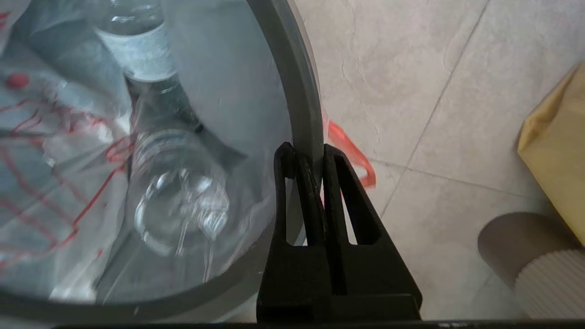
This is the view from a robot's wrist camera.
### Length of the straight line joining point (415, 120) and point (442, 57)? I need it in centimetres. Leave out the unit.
9.4

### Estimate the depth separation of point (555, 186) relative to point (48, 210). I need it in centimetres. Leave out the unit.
23.7

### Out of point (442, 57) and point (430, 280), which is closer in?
point (442, 57)

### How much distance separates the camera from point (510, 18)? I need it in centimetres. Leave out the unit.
38.6

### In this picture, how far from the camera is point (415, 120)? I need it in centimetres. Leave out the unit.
44.4

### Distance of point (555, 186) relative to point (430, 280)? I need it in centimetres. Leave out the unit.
29.4

